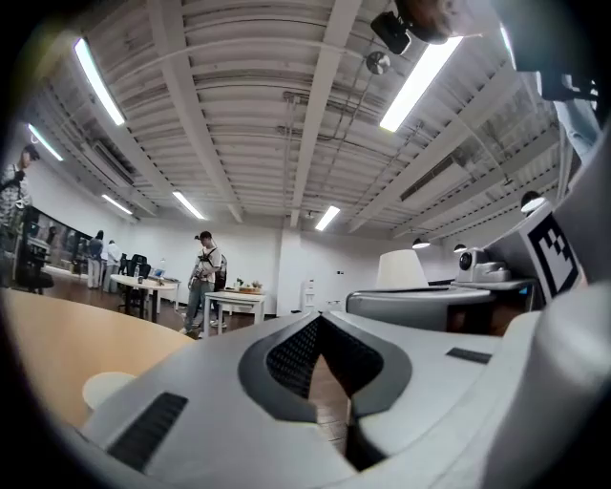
More than 100 cm between the camera and the spot at pixel (330, 154)?
=> yes
nearer the camera? the spot at pixel (394, 243) or the spot at pixel (420, 166)
=> the spot at pixel (420, 166)
Work out how far the spot at pixel (237, 134) is from the camera's viewpoint. (Unit: centimeters)
=> 165 cm
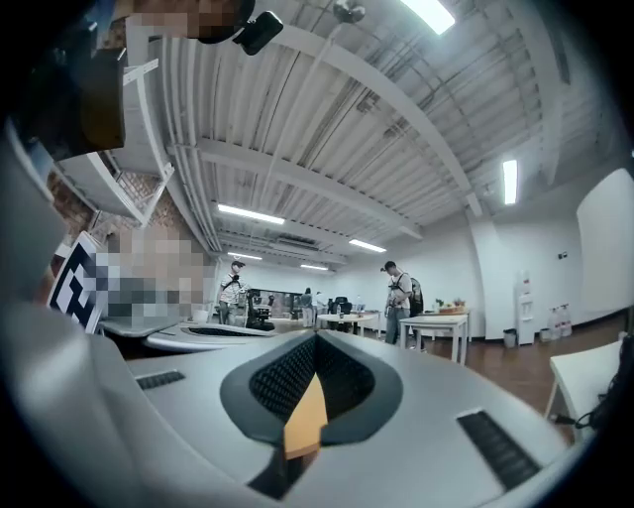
More than 50 cm between the camera and the spot at pixel (417, 130)?
=> yes
nearer the camera? the spot at pixel (351, 127) or the spot at pixel (409, 199)
=> the spot at pixel (351, 127)
Work out how far the spot at pixel (427, 306) is from the camera's viewpoint. (Unit: centimeters)
=> 303 cm
